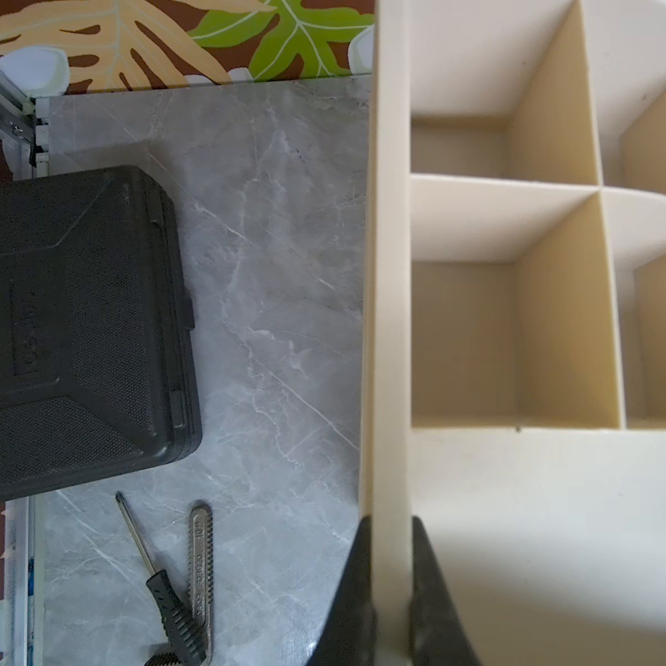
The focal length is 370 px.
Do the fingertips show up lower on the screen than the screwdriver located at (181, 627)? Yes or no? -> No.
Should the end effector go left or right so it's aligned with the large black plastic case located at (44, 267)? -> Left for the large black plastic case located at (44, 267).
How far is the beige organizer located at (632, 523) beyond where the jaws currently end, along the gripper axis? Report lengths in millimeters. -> About 43 mm.
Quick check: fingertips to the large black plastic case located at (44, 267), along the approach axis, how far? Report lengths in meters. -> 0.22 m from the fingertips.
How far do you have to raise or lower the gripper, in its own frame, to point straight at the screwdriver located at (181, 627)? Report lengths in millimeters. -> In the end effector's frame, the vertical correction needed to align with the screwdriver located at (181, 627) is 241 mm down.
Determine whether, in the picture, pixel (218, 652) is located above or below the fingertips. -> Pixel (218, 652) appears below the fingertips in the picture.
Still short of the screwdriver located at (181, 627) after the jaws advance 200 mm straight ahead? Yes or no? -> No.
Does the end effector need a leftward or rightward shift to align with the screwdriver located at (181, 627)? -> Left for the screwdriver located at (181, 627).
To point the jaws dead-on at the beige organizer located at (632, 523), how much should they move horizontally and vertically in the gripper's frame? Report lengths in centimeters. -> To center the beige organizer located at (632, 523) on the tool axis, the gripper moves 10 cm to the right and 5 cm down.
